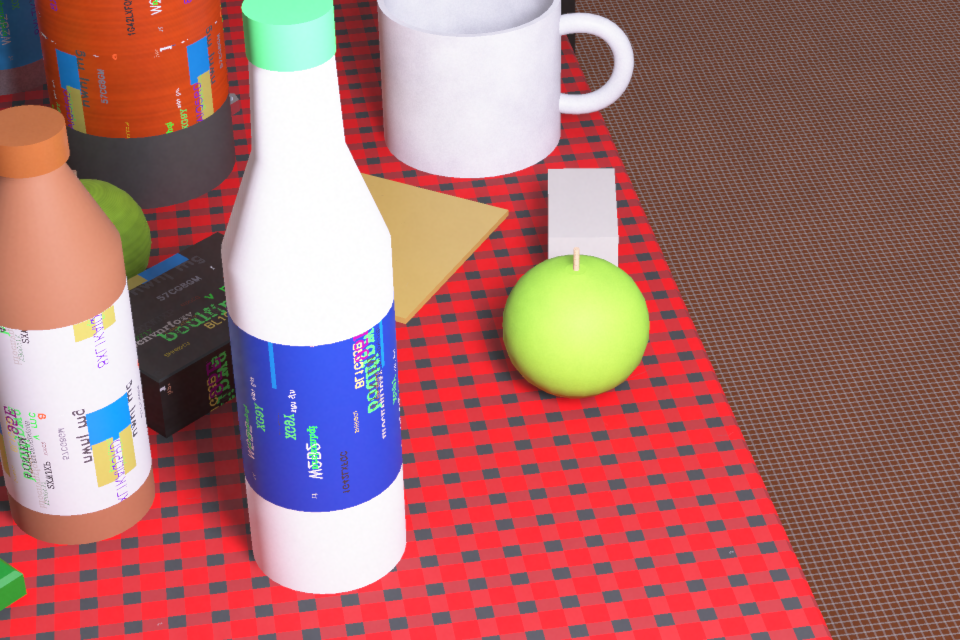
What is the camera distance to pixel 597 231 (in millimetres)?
944

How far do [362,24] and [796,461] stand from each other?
1.16 m

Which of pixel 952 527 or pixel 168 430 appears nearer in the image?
pixel 168 430

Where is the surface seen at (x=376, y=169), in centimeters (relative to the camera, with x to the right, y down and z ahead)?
(-5.2, -7.6, 105.8)

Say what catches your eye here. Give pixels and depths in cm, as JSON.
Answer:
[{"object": "block", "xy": [582, 213], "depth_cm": 95.6}, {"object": "mug", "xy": [483, 81], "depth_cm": 101.9}]

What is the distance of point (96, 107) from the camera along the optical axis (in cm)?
100.1

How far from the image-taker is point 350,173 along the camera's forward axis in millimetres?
721

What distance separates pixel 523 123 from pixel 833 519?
1.20 metres

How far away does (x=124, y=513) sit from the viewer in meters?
0.83

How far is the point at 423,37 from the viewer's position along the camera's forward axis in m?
1.01

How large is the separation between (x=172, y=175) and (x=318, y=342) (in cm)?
31.7

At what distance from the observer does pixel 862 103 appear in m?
2.87

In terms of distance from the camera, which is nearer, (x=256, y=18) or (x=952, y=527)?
(x=256, y=18)

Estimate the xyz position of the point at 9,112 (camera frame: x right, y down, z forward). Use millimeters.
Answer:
(-170, -75, 759)

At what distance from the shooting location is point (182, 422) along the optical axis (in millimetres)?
881

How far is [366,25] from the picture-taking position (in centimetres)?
119.0

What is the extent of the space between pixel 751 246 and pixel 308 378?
188.3 cm

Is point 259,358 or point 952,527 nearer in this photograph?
point 259,358
